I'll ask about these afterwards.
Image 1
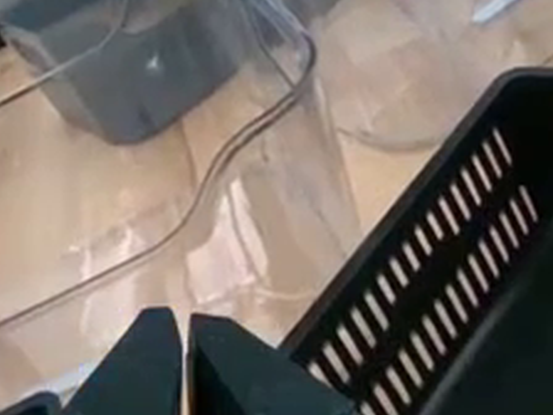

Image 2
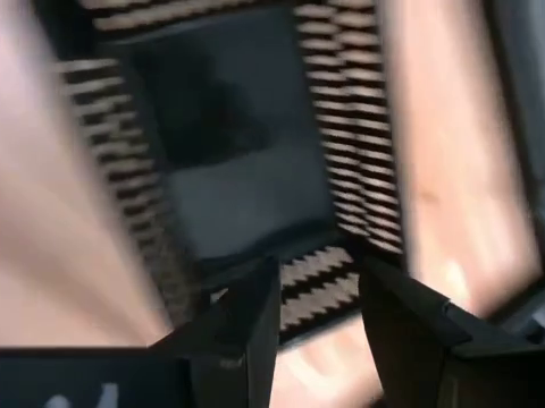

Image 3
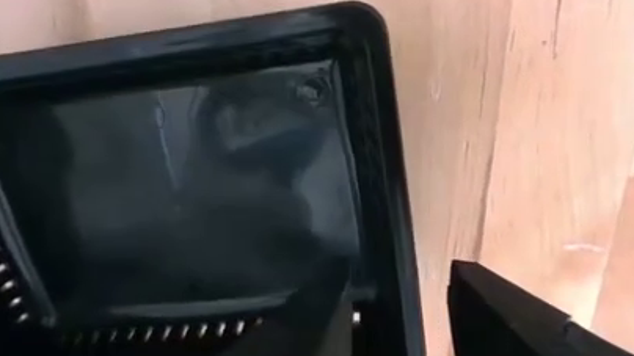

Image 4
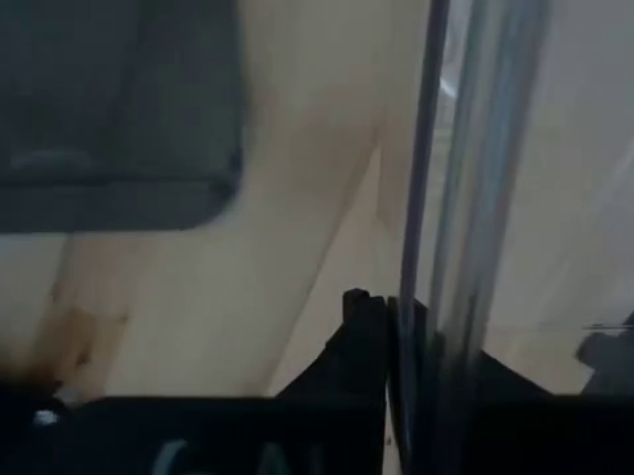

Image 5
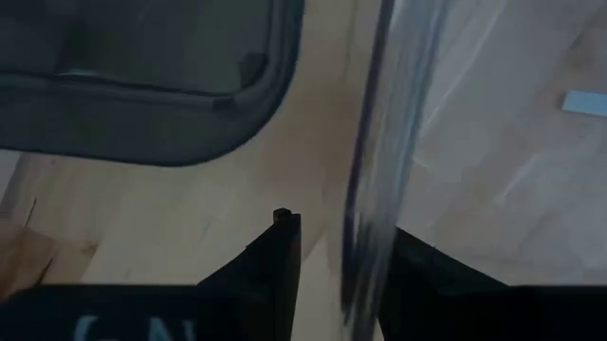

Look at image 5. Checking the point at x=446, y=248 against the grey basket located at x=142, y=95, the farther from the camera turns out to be the point at x=446, y=248.
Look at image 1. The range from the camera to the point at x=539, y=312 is 270mm.
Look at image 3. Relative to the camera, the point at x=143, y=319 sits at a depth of 201mm.
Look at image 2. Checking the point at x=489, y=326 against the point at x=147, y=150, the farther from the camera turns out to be the point at x=147, y=150.
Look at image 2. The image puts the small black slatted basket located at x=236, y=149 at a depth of 183mm.
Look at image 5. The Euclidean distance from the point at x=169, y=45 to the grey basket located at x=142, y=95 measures 24mm.
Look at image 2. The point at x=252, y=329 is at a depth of 66mm.
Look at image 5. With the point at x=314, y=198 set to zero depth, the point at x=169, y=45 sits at -25mm.
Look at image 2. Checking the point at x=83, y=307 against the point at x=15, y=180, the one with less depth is the point at x=15, y=180.
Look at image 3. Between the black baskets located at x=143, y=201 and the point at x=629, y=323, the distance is 184mm.
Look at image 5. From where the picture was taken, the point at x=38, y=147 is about 135mm away.
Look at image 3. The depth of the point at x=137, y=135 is 177mm.
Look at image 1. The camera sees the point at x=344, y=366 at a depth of 231mm.
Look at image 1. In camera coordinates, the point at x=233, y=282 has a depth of 330mm.
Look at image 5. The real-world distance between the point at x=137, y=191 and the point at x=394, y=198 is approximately 125mm.
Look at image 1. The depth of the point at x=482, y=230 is 268mm.
